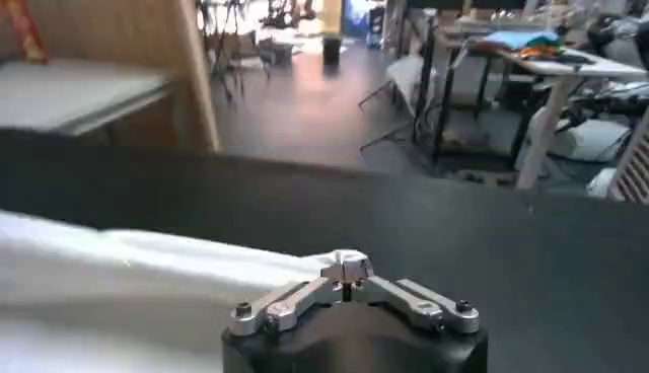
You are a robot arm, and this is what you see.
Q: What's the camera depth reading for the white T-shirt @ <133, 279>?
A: 298 mm.
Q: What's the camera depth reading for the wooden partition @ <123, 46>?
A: 1252 mm.
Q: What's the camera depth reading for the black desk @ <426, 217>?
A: 423 mm.
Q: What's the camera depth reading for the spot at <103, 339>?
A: 264 mm.
